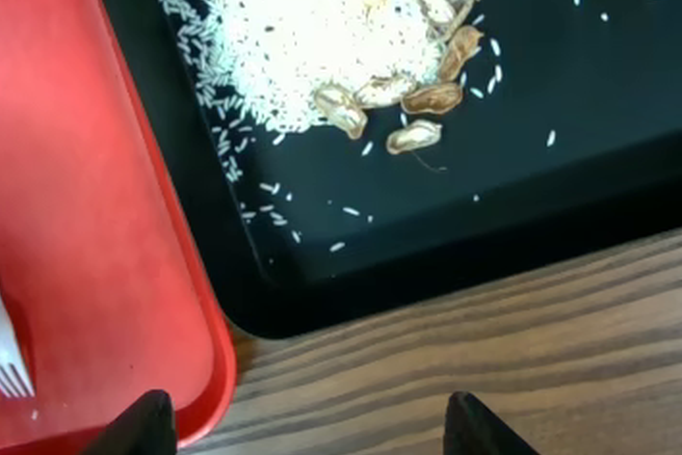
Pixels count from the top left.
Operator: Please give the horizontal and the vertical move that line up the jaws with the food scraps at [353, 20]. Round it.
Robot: right: 2 centimeters; up: 3 centimeters
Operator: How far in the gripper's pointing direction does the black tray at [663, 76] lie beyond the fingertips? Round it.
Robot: 18 centimeters
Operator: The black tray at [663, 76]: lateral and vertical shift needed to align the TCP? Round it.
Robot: right: 15 centimeters; up: 1 centimeter
